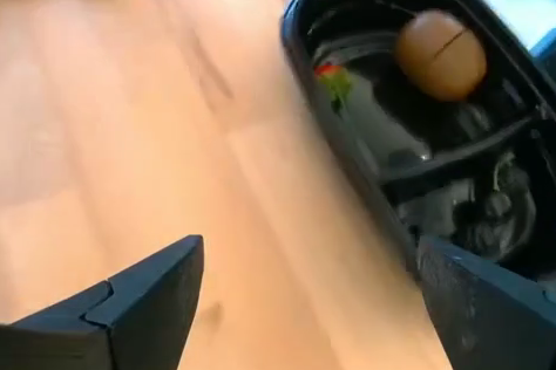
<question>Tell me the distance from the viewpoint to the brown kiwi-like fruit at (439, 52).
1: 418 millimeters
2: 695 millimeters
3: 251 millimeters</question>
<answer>3</answer>
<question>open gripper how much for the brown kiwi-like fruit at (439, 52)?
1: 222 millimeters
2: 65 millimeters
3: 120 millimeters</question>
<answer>2</answer>
